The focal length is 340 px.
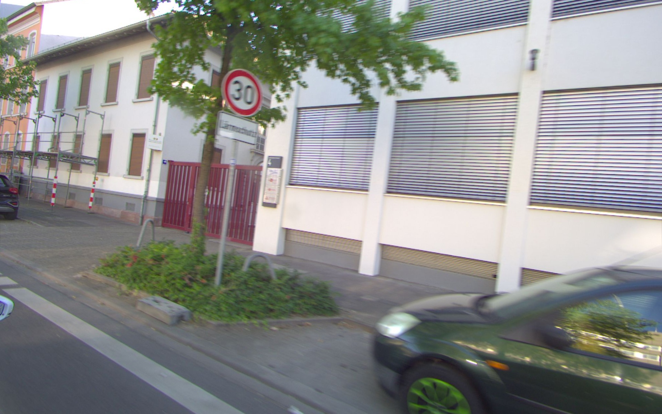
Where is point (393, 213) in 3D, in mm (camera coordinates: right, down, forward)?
(1525, -76, 8435)

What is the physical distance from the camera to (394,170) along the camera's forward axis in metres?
8.57

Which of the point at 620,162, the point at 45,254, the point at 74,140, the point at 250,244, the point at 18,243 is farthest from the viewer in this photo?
the point at 74,140

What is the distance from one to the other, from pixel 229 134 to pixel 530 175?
5881 millimetres

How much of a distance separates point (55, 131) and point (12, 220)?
10.3 m

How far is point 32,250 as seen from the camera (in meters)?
7.32

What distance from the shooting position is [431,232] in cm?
794

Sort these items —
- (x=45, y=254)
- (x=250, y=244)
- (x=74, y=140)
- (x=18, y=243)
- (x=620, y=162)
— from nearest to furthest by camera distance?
(x=620, y=162)
(x=45, y=254)
(x=18, y=243)
(x=250, y=244)
(x=74, y=140)

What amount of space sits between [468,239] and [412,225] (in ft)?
4.29

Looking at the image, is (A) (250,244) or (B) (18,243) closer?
(B) (18,243)

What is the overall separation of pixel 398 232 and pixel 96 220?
12453 mm

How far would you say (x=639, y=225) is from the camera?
6053 mm

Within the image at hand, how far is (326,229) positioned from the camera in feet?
31.0

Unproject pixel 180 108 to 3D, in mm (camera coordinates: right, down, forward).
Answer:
(-2748, -1869, 6154)

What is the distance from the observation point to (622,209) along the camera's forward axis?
20.5 feet

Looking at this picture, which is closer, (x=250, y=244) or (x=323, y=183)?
(x=323, y=183)

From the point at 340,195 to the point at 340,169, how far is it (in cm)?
72

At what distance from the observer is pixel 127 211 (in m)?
14.8

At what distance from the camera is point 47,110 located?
785 inches

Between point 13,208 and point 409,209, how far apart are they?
1241 centimetres

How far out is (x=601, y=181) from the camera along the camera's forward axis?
6.40m

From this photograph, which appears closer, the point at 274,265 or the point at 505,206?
the point at 505,206

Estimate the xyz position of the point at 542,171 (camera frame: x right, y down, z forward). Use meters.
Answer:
(4.28, -0.88, 6.92)
